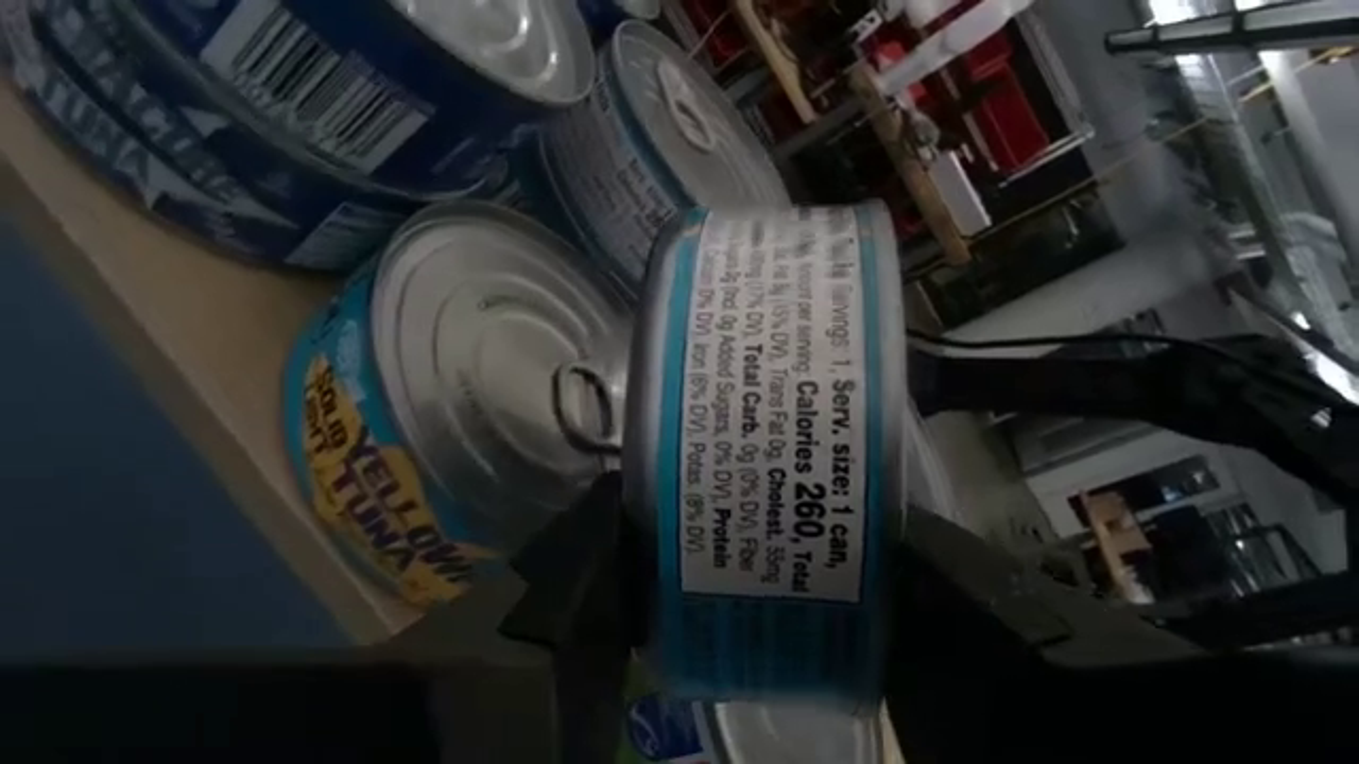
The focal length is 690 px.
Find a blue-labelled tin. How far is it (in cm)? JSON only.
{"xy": [767, 372], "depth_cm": 8.0}
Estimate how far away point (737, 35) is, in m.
3.172
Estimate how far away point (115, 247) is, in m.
0.118
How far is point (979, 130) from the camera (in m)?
3.419
